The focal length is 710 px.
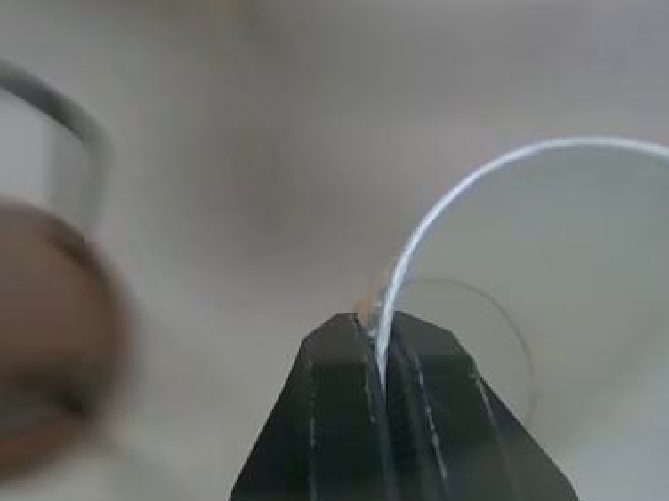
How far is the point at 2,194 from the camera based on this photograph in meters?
0.27

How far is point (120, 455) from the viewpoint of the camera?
26.6 centimetres

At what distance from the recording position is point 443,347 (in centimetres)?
7.9

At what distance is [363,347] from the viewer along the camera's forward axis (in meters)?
0.08

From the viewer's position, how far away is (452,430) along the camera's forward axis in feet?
0.22

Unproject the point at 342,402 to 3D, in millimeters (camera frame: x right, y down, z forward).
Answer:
(1, 15, 70)

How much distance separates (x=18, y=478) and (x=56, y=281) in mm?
75

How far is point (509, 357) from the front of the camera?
0.16 m

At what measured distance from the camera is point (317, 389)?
2.82 inches

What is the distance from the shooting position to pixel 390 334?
0.08m

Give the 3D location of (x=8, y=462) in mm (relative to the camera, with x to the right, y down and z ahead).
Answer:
(-119, 78, 248)

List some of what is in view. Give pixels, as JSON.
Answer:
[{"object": "cup", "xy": [628, 411]}]

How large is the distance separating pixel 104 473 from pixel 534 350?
179 mm
